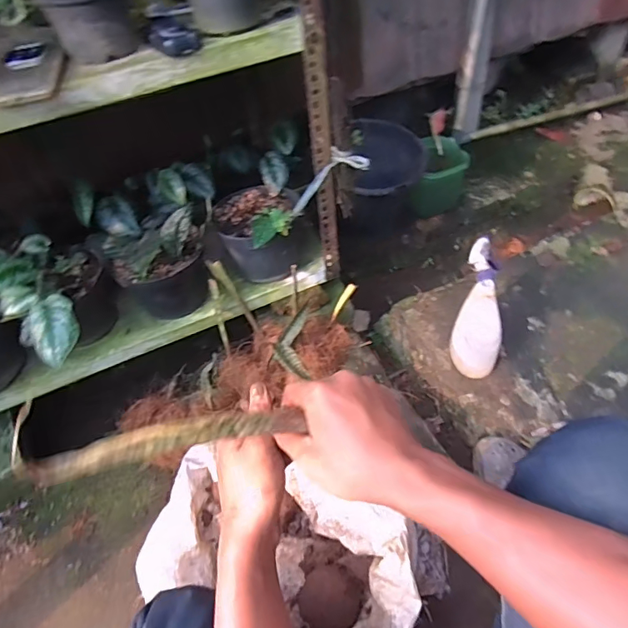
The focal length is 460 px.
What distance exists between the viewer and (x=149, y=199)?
928mm

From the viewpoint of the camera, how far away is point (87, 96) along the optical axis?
1.897 feet

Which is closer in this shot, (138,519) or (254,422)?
(254,422)

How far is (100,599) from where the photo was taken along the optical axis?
2.391ft

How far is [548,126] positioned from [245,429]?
5.178ft

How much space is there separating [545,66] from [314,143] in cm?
139.8

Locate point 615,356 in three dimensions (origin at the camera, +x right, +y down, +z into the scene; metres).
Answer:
(0.613, 0.087, 0.943)

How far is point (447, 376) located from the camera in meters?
0.97

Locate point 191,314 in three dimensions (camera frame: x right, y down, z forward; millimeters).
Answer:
(-243, 1, 917)

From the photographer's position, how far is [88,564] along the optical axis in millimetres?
767

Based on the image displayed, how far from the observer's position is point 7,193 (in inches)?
34.74

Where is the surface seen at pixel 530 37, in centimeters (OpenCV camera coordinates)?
(62.4, -79.7, 134.0)

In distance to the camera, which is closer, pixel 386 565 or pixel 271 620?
pixel 271 620

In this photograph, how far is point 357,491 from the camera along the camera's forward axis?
332 mm

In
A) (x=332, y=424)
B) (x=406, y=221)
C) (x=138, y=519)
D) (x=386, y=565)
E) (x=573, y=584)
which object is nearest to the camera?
(x=573, y=584)

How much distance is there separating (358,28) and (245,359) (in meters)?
0.86

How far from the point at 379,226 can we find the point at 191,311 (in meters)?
0.56

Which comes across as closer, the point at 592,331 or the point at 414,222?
the point at 592,331

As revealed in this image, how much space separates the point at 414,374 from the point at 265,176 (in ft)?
1.76

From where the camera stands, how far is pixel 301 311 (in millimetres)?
874

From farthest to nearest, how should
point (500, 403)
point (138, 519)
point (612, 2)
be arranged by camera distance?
point (612, 2) > point (500, 403) > point (138, 519)

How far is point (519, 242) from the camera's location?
1398 mm

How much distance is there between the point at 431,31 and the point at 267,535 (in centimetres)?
128.4
